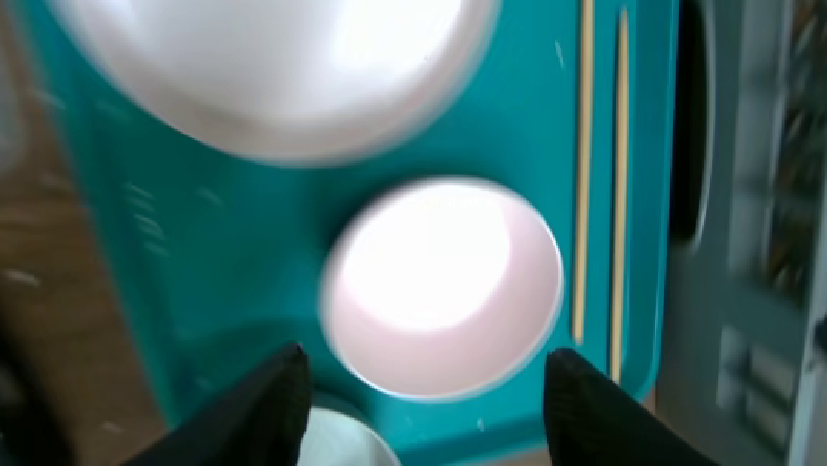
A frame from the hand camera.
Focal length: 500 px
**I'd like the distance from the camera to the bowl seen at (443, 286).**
~11.3 in

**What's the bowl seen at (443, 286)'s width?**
~4.8 in

